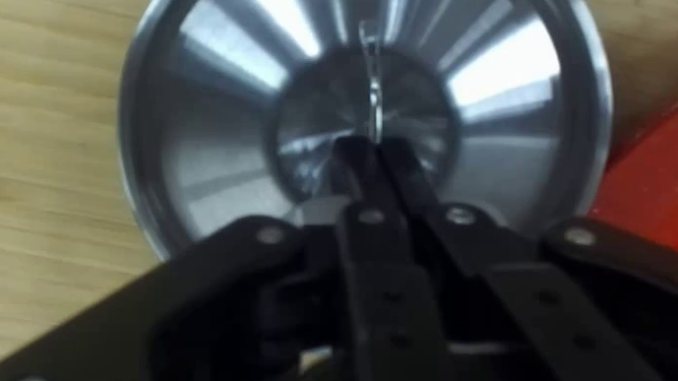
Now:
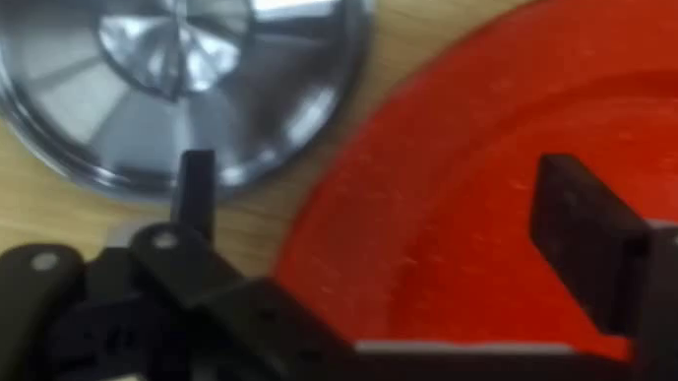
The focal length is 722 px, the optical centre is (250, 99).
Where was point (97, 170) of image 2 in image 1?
hidden
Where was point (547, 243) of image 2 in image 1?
on the gripper
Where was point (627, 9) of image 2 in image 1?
out of view
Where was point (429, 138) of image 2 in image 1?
[660, 179]
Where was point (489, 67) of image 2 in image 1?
out of view
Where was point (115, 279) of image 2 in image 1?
on the gripper
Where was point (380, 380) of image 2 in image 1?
on the gripper
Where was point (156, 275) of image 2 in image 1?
on the gripper
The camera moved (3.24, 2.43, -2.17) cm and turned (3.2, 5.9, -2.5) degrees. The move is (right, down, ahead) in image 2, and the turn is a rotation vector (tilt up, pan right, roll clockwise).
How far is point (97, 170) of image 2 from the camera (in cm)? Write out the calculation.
Same point in image 1: hidden, so can't triangulate
Estimated depth ≈ 22.9 cm
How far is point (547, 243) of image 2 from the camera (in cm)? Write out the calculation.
Same point in image 1: it moves with the camera, so can't triangulate
Estimated depth ≈ 15.9 cm
